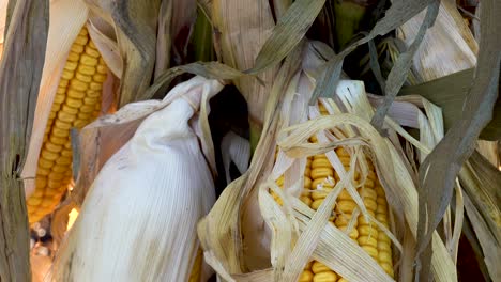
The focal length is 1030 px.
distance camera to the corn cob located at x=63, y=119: 30.9 inches
